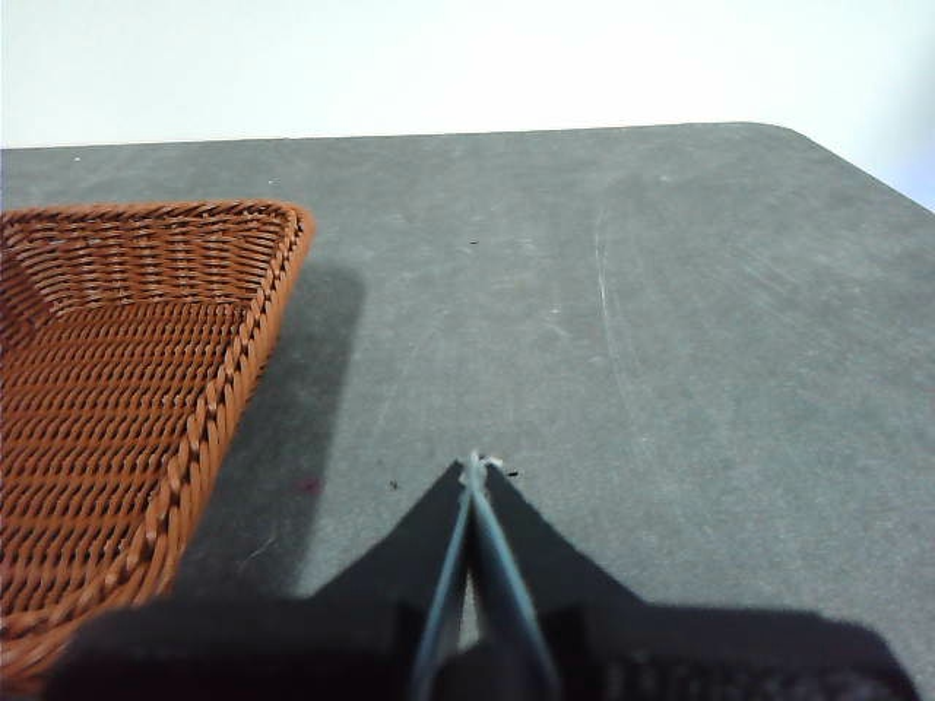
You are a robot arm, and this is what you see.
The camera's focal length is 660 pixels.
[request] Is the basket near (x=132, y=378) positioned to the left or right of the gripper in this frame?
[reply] Left
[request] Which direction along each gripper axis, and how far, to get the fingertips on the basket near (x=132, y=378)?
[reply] 17.7 centimeters left, then 6.4 centimeters down, then 19.5 centimeters forward
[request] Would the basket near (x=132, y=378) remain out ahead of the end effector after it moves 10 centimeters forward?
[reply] Yes
